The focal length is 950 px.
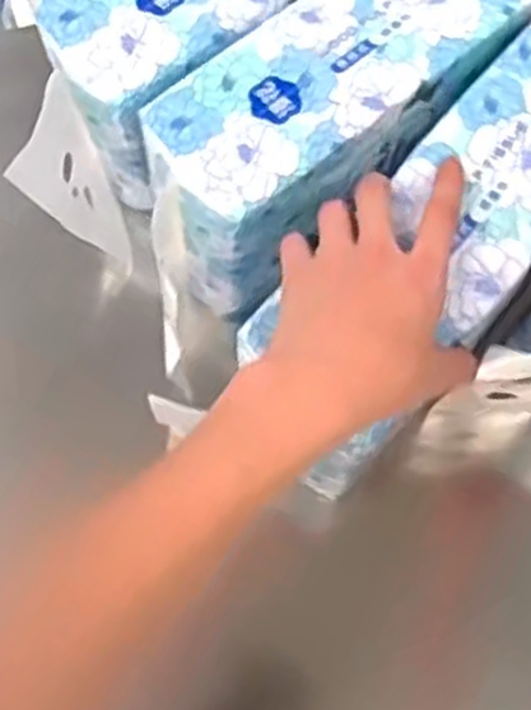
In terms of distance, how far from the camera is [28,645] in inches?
13.46

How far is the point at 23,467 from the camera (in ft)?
2.35

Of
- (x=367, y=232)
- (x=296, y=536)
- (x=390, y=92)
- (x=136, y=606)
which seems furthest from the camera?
(x=296, y=536)

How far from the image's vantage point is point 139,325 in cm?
73.3

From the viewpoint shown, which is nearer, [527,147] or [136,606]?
[136,606]

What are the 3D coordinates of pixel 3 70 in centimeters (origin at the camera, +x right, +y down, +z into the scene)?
(-19.4, -21.0, 68.8)

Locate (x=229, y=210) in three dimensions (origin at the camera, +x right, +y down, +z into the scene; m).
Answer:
(-0.019, -0.076, 0.495)

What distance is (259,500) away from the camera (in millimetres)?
382

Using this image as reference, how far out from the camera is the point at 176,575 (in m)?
0.37

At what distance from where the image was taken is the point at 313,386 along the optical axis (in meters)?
0.40

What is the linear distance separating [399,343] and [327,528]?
0.35 metres

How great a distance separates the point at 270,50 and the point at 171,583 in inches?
11.96

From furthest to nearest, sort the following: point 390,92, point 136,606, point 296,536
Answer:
point 296,536
point 390,92
point 136,606

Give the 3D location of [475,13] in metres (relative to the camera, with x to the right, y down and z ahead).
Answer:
(0.120, -0.195, 0.532)

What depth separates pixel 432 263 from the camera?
45.5cm

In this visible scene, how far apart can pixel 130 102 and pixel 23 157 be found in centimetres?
6.6

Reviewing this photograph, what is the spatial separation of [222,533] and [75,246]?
1.245 ft

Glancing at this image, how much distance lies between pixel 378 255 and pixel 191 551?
0.17 metres

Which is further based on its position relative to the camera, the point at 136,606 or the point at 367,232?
the point at 367,232

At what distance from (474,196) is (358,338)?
0.13 m

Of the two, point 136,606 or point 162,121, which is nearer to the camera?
point 136,606

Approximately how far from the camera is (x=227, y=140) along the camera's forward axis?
0.51 metres

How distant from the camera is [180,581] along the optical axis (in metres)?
0.37
